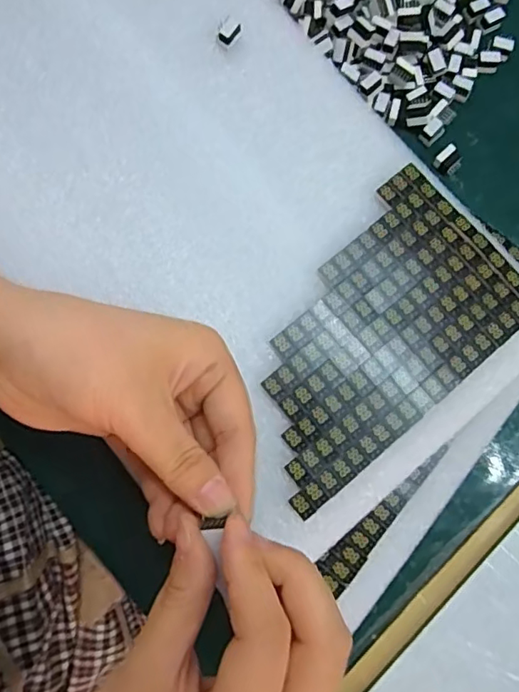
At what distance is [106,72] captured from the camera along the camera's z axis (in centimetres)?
28.8

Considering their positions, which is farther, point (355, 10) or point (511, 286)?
point (355, 10)

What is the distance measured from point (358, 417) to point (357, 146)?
140 millimetres

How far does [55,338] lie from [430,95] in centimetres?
24.5

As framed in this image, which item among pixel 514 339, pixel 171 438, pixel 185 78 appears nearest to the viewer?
pixel 171 438

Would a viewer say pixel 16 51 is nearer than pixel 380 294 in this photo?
No

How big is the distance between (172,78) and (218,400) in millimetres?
176

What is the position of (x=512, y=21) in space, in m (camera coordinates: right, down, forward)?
(0.152, -0.194, 0.315)

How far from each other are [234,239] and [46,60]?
0.461ft

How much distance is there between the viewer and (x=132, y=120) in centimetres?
28.4

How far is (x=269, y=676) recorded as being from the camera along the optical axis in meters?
0.175

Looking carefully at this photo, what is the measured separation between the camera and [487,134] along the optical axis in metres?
0.309

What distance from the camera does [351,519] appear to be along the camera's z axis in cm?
25.6

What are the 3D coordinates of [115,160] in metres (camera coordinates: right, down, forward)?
(-0.074, -0.096, 0.282)

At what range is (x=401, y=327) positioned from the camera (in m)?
0.262

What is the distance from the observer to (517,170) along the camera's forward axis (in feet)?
1.001

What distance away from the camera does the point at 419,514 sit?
269 millimetres

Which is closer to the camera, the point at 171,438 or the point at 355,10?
the point at 171,438

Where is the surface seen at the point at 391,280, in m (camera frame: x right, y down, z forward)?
(0.065, -0.032, 0.266)

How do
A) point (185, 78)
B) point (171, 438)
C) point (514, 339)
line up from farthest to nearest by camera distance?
point (185, 78) → point (514, 339) → point (171, 438)

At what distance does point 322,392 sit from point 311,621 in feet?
0.337

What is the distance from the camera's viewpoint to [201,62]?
28.6 cm

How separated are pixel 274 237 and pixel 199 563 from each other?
0.156m
